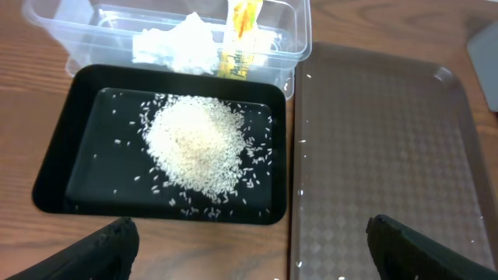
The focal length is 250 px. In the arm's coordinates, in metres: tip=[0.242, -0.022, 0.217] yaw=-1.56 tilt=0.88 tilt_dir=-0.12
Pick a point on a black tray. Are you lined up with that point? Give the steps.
Black tray: pixel (85, 185)
Where the gripper would land if lowered vertically: (219, 243)
Error right in the image ~ -0.165 m
Error up in the image ~ 0.062 m
Image right, in the arm's axes = (cos(yaw), sin(yaw)) = (cos(-1.56), sin(-1.56)) = (0.011, -1.000)
Image up, in the arm's axes = (-sin(yaw), cos(yaw)) = (1.000, 0.011)
Move = error right * image right + error up * image up = -0.165 * (0.011, -1.000) + 0.062 * (1.000, 0.011) = (0.060, 0.166) m
Target = tip + move = (0.242, -0.022) + (0.060, 0.166) = (0.302, 0.144) m
Distance to move = sqrt(0.060**2 + 0.166**2) = 0.177 m
Lined up (within 0.02 m)? 0.177 >= 0.02, so no
